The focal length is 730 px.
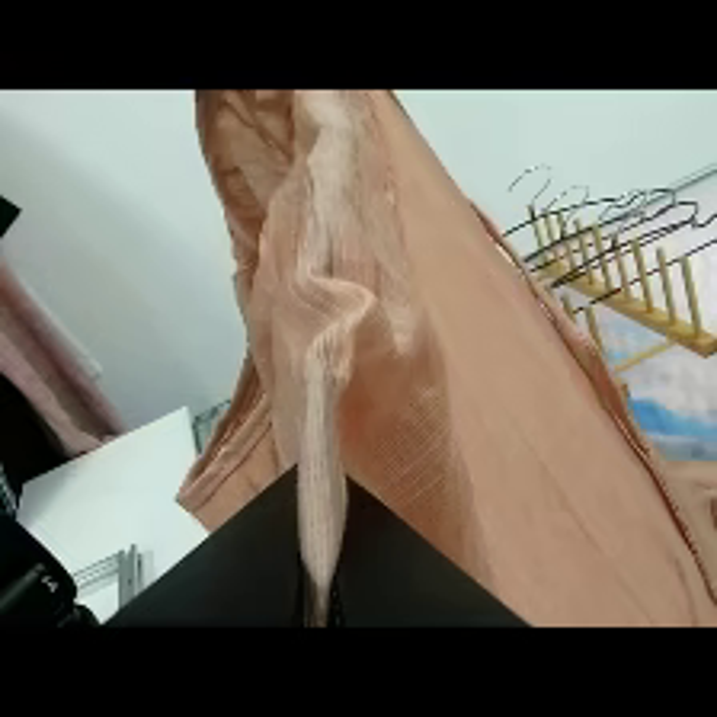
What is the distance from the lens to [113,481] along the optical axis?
102.9 cm

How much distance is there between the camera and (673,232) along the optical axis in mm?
970

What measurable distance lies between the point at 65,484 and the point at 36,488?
0.205 feet

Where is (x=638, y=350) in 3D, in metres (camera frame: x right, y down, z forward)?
(0.351, -0.051, 0.789)

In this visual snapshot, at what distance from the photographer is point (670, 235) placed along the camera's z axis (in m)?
0.966

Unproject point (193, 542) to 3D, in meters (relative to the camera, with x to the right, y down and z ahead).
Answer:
(-0.129, 0.160, 0.808)

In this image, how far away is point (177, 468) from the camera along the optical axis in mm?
981

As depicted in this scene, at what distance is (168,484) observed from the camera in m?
0.954

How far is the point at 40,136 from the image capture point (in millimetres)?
1006

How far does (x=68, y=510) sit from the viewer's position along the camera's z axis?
100.6cm

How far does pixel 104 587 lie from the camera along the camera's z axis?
2.593 feet

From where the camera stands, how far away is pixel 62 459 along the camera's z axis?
3.854 feet

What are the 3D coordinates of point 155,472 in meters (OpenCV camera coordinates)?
(-0.213, 0.102, 1.003)

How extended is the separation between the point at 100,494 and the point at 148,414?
0.735 feet
